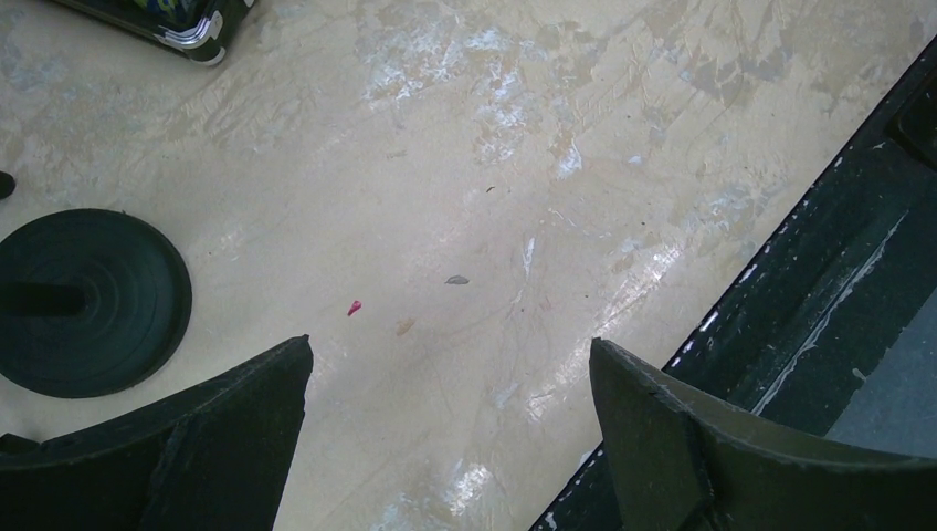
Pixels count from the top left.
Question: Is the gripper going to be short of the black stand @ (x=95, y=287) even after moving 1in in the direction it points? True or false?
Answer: True.

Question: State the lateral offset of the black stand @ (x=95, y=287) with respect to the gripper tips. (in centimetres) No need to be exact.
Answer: left: 21

